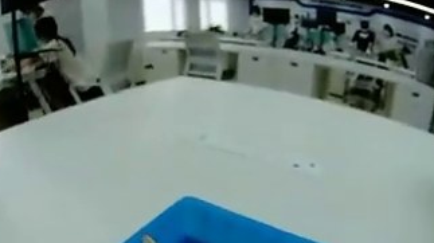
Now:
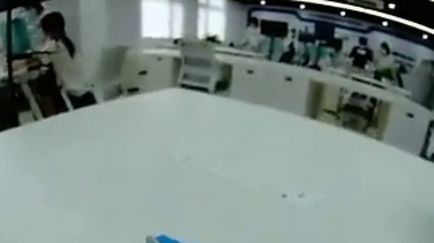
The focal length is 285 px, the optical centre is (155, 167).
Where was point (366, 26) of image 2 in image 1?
[367, 9]
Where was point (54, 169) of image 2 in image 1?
[73, 154]
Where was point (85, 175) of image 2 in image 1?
[104, 156]
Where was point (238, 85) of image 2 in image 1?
[244, 72]
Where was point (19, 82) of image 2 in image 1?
[27, 81]
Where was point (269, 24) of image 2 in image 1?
[271, 12]
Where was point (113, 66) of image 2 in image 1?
[119, 60]
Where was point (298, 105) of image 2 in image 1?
[305, 89]
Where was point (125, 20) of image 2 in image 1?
[127, 16]
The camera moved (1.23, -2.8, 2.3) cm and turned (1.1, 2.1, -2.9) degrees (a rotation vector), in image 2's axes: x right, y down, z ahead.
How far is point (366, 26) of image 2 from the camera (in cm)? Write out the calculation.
Match in image 1: (367, 9)
Lens distortion: too large to triangulate
Estimated depth ≈ 363.5 cm
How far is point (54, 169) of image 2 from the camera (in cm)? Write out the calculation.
Match in image 1: (73, 154)
Lens distortion: too large to triangulate
Estimated depth ≈ 50.6 cm
